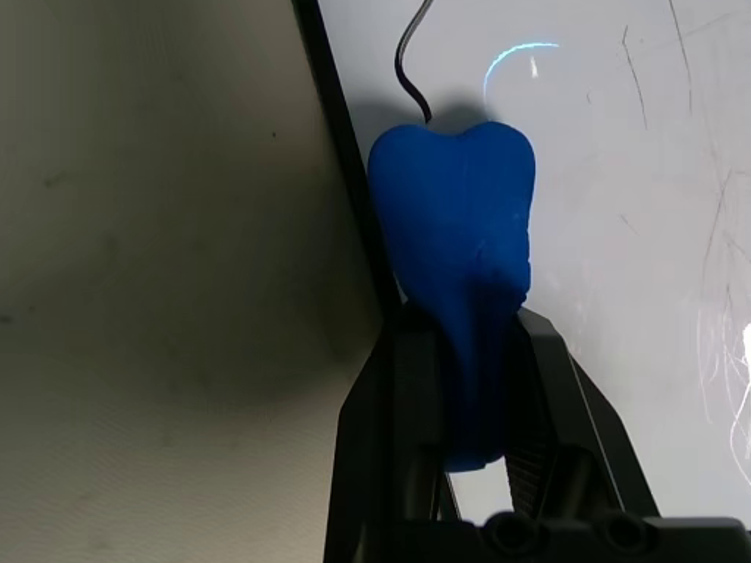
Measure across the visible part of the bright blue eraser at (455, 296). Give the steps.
Actual span ~ 6.8 cm
Edge pixels: (450, 135), (462, 469)
Span in the image = sqrt((462 - 450)**2 + (469 - 135)**2) = 334 px
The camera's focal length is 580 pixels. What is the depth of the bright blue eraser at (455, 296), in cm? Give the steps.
Depth = focal length * actual span / span in the image = 580 * 6.8 / 334 = 11.8 cm
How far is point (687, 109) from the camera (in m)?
0.141
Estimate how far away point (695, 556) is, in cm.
6.2
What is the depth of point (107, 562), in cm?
13.4
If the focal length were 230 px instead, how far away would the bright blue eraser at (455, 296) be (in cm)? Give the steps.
Depth = focal length * actual span / span in the image = 230 * 6.8 / 334 = 4.7 cm
